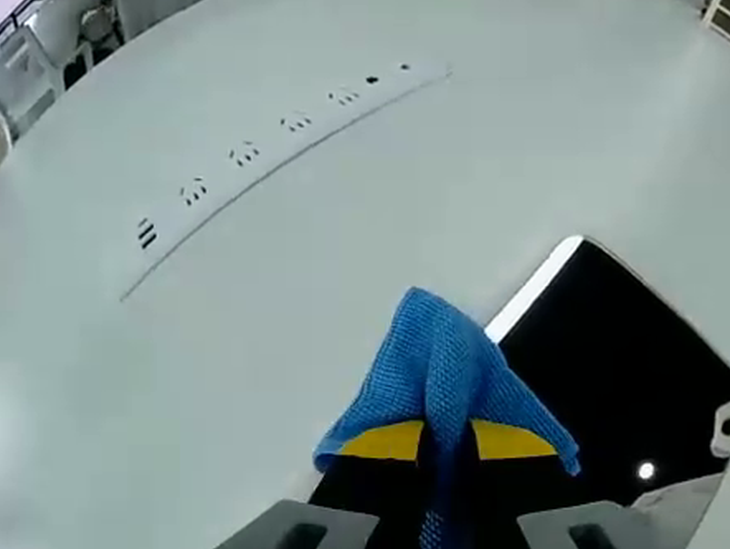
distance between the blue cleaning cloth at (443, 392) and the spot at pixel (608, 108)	28 centimetres.
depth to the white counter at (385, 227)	18 centimetres.
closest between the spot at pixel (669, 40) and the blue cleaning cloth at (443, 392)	The blue cleaning cloth at (443, 392).
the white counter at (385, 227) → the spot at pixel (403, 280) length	3 centimetres.
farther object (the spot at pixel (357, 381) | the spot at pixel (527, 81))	The spot at pixel (527, 81).
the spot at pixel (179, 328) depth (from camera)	17 centimetres.
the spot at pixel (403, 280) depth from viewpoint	17 centimetres.
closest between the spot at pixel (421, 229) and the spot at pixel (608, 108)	The spot at pixel (421, 229).
